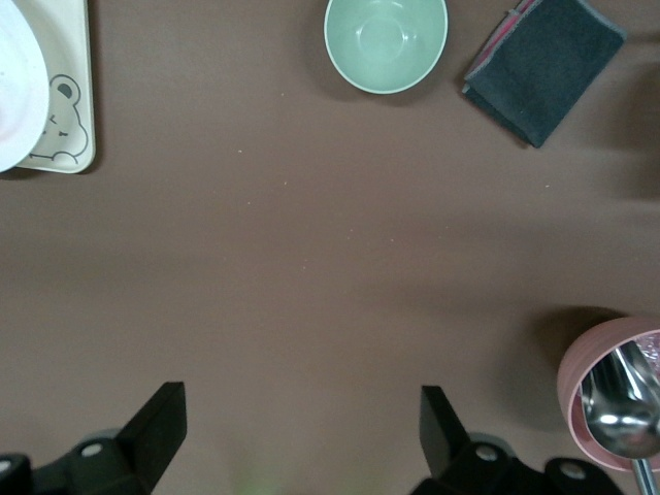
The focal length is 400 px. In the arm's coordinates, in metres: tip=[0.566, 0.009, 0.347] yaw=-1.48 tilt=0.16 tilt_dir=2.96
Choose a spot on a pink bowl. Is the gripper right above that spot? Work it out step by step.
Pink bowl: at (601, 339)
Going straight down, the gripper lands at: (332, 221)
Error right in the picture ≈ 0.316 m
Error up in the picture ≈ -0.129 m
Picture right, in the arm's axes = (cos(yaw), sin(yaw)) = (cos(-1.48), sin(-1.48)) = (0.091, -0.996)
Picture up, in the arm's axes = (-sin(yaw), cos(yaw)) = (0.996, 0.091)
Move = error right × picture right + error up × picture up = 0.316 × (0.091, -0.996) + (-0.129) × (0.996, 0.091) = (-0.100, -0.326) m
Goal = tip + move = (0.566, 0.009) + (-0.100, -0.326) = (0.466, -0.317) m
Length of the move = √((-0.100)² + (-0.326)²) = 0.341 m
Lined up (within 0.02 m)? 0.341 ≥ 0.02, so no
